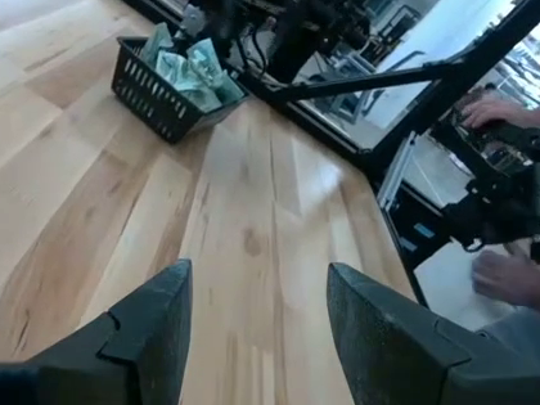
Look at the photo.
- What's the depth to the surface at <361, 264>? Measure in inches. Answer in a sentence.
- The surface at <361, 264> appears at a camera distance of 19.4 inches.
- Find the depth of the surface at <63, 273>. Measure in inches. Answer in a sentence.
- From the viewpoint of this photo, the surface at <63, 273> is 8.8 inches away.
- What's the range from the camera to the surface at <215, 372>? Measure in inches. Answer in a sentence.
- In camera coordinates, the surface at <215, 372> has a depth of 9.7 inches.
